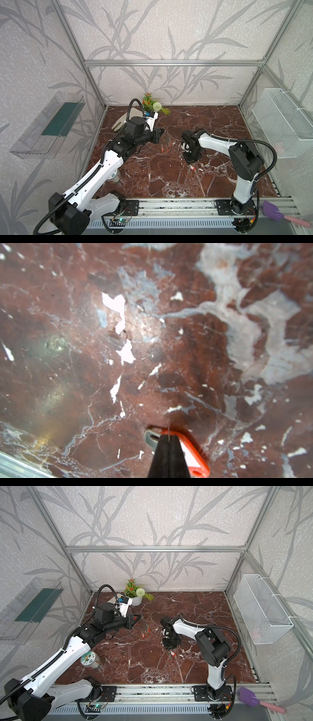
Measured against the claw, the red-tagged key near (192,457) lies right.
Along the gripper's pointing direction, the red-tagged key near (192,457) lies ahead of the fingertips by 0.005 m.
